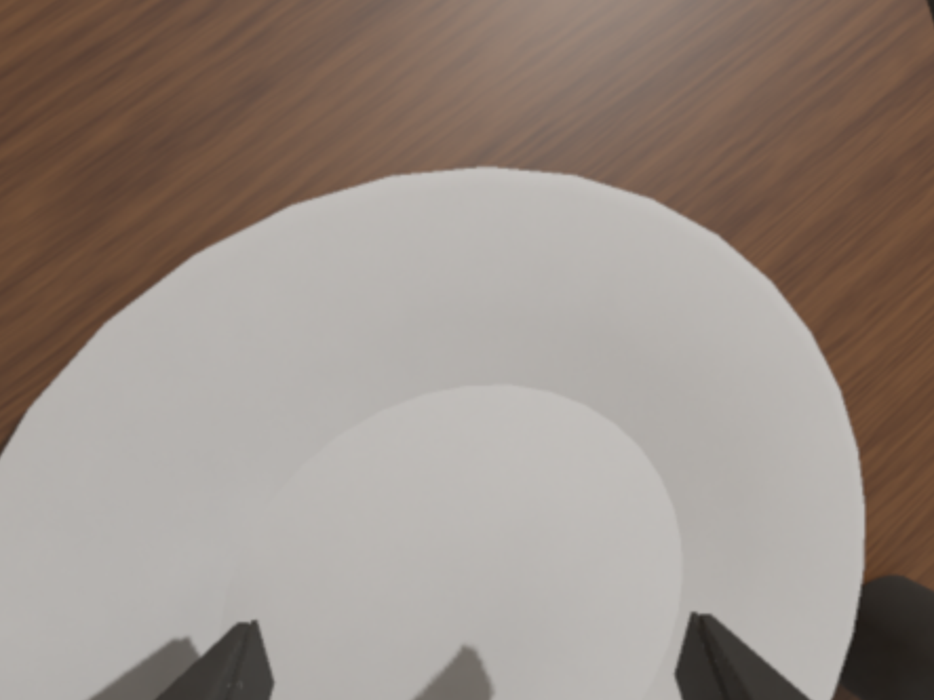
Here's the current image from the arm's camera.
The plate at <416, 538> is located 1.3 inches from the end effector's fingertips.
The surface at <60, 114> appears at a camera distance of 4.2 inches.
